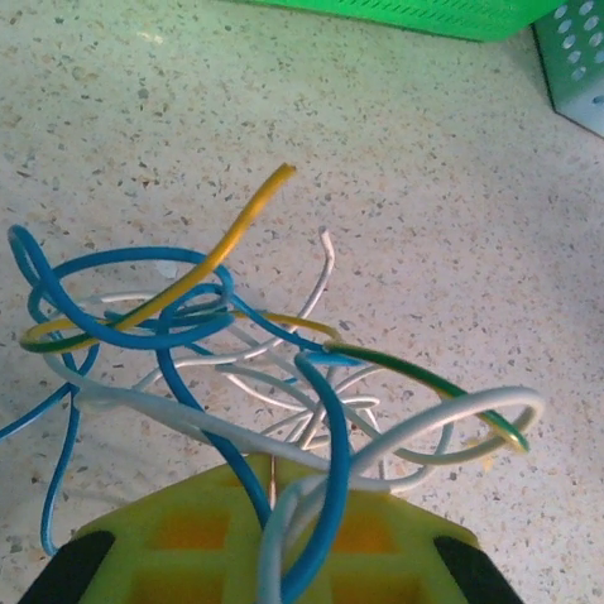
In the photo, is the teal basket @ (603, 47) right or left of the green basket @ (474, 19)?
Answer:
right
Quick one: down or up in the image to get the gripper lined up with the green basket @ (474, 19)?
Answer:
up
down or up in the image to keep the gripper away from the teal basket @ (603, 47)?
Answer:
down
